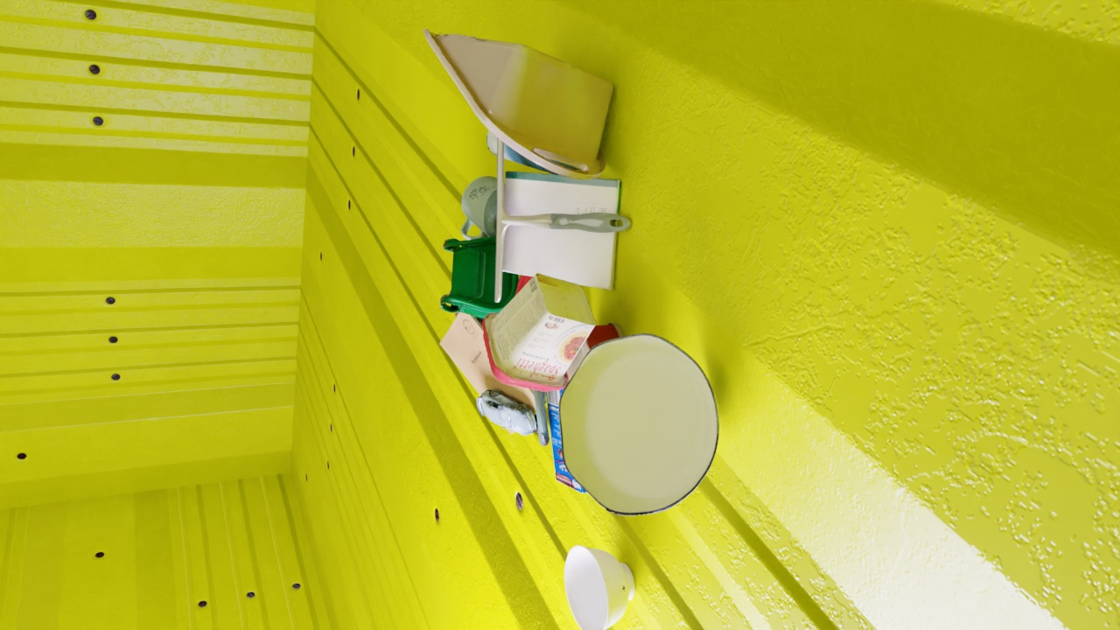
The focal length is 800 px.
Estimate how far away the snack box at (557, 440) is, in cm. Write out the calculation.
Edges: (550, 392), (572, 489)
Physical size across the view ≈ 14.5 cm
Size in pixels = √((572 − 550)² + (489 − 392)²) = 99 px
Distance = focal length × physical size ÷ size in pixels = 800 × 14.5 ÷ 99 = 117.2 cm
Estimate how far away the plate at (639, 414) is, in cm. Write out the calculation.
Edges: (639, 334), (639, 515)
Physical size across the view ≈ 21.0 cm
Size in pixels = 515 − 334 = 181 px
Distance = focal length × physical size ÷ size in pixels = 800 × 21.0 ÷ 181 = 92.8 cm
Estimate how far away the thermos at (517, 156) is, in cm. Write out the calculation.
Edges: (487, 132), (550, 172)
Physical size across the view ≈ 11.3 cm
Size in pixels = √((550 − 487)² + (172 − 132)²) = 75 px
Distance = focal length × physical size ÷ size in pixels = 800 × 11.3 ÷ 75 = 120.5 cm
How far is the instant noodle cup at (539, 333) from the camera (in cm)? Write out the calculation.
Edges: (539, 275), (539, 390)
Physical size across the view ≈ 15.0 cm
Size in pixels = 390 − 275 = 115 px
Distance = focal length × physical size ÷ size in pixels = 800 × 15.0 ÷ 115 = 104.3 cm
